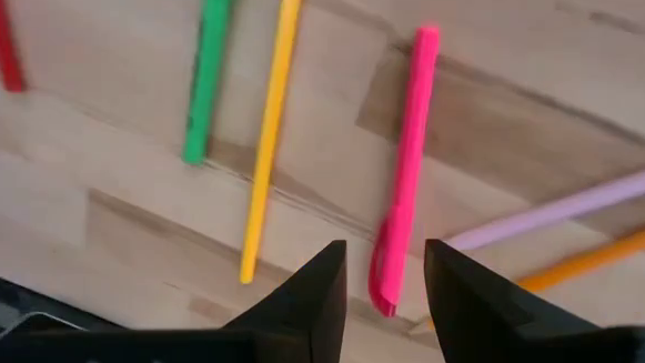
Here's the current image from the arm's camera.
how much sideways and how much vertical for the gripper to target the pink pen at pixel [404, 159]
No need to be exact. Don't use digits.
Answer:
Right: eleven millimetres; up: fourteen millimetres.
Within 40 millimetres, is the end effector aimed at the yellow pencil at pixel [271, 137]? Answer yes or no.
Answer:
No.
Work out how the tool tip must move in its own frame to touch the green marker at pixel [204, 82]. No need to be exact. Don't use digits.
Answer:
Left: seventy-five millimetres; up: forty-six millimetres; forward: sixty-four millimetres.
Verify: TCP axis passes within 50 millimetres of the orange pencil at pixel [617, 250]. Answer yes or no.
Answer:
No.
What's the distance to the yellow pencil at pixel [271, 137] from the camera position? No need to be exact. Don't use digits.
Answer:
One hundred sixty-three millimetres.
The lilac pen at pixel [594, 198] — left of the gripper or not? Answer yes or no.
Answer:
No.
